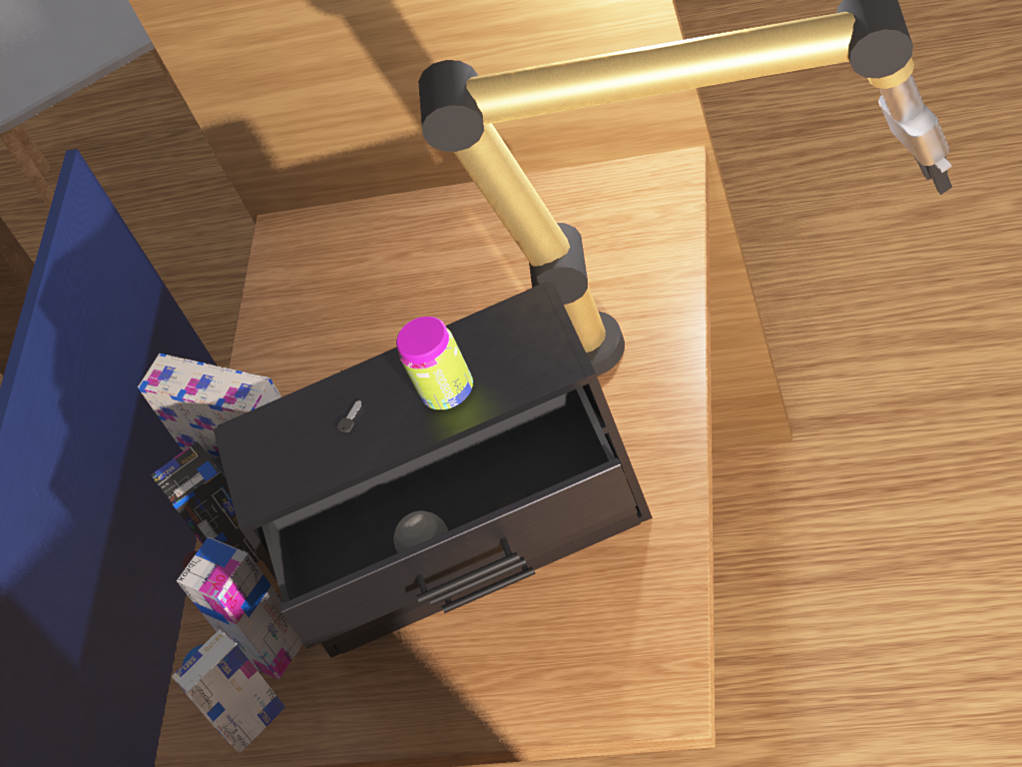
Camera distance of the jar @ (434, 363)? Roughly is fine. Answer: 2.2 metres
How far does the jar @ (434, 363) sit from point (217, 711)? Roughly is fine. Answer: 0.5 metres
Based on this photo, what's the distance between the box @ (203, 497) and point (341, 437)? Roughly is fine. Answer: 0.3 metres
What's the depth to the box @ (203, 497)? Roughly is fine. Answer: 2.5 metres
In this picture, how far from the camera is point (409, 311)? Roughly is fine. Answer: 2.8 metres
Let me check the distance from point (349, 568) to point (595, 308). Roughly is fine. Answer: 0.6 metres
